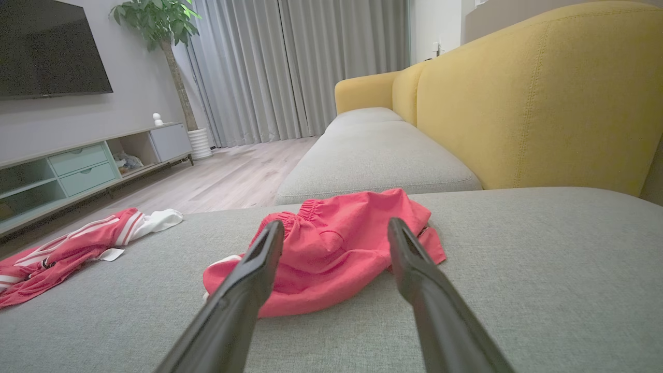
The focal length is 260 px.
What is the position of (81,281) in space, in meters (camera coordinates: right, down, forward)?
(-0.358, 0.106, 0.352)

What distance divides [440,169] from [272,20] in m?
3.606

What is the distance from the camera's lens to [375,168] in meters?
0.708

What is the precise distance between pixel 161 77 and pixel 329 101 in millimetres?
2090

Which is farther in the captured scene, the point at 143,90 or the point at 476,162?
the point at 143,90

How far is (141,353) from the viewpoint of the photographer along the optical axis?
0.231 meters

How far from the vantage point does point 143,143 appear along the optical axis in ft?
8.059

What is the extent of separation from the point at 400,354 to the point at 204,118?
170.81 inches

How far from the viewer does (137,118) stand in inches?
103.97

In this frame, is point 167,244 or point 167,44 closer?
point 167,244

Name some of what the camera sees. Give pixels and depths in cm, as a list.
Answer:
- potted plant [161, 21]: 260.9 cm
- TV cabinet [88, 166]: 184.3 cm

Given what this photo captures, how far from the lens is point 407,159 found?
28.75 inches

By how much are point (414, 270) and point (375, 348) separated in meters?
0.155

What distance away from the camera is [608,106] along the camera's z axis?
46.2 cm

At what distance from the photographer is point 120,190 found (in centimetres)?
238.6

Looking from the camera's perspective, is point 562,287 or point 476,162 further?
point 476,162

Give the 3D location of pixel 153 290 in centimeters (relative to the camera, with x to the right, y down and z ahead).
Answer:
(-21.5, 10.1, 30.4)

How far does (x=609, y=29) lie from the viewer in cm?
42.3
